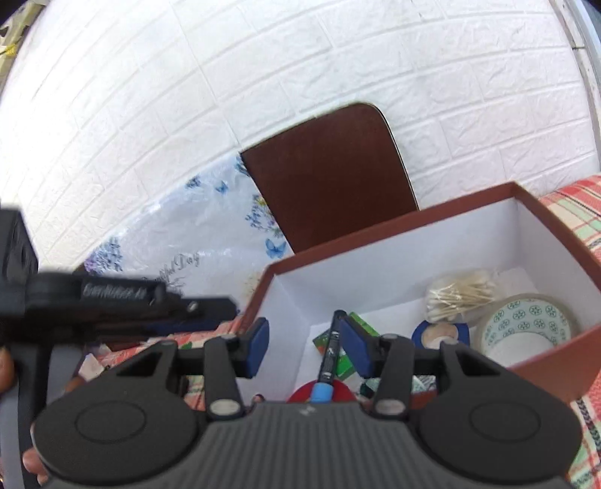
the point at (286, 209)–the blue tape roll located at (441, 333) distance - 0.278 m
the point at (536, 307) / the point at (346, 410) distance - 0.205 m
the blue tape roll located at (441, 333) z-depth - 0.228 m
